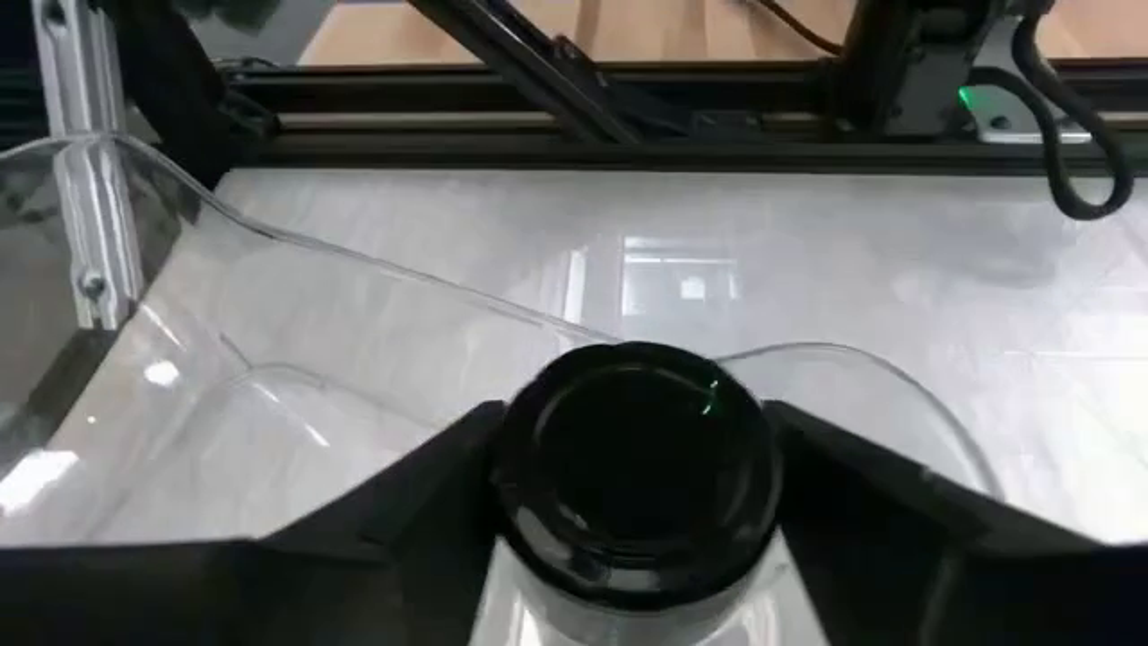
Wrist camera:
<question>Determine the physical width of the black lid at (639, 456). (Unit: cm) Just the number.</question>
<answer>4.1</answer>
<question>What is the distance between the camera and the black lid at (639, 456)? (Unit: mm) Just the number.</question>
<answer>85</answer>
